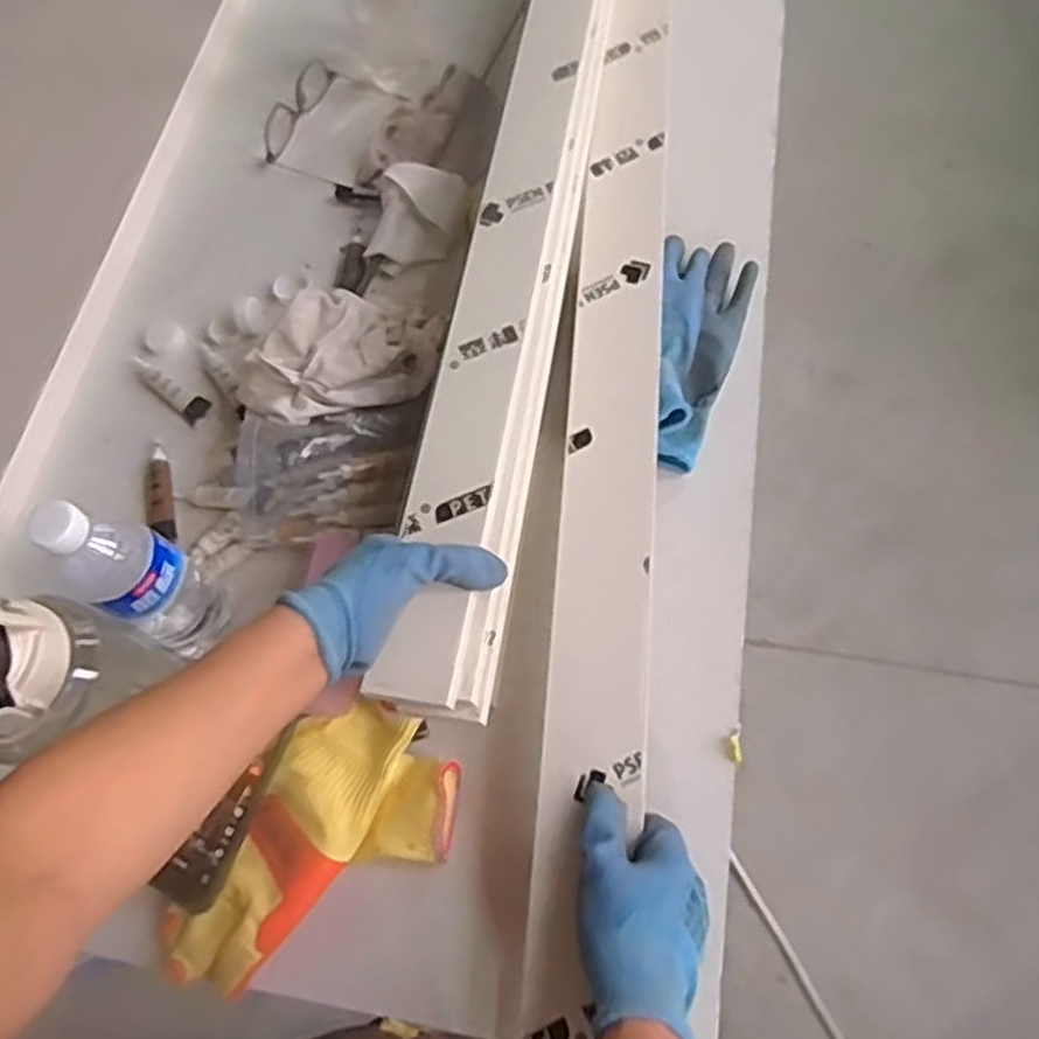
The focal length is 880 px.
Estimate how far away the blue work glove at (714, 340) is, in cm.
73.7
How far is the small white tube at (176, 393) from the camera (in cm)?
82.8
